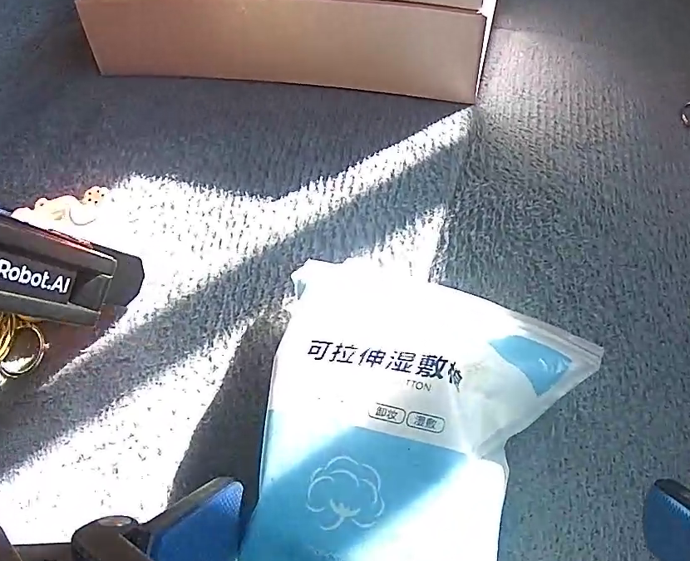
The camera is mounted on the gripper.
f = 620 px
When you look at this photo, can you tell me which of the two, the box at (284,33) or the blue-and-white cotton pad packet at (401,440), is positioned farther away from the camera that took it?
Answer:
box
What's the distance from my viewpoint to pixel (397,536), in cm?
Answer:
13.2
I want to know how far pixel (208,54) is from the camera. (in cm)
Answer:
28.2
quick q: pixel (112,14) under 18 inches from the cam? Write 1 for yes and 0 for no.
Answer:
1
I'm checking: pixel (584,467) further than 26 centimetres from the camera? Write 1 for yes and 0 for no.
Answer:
0
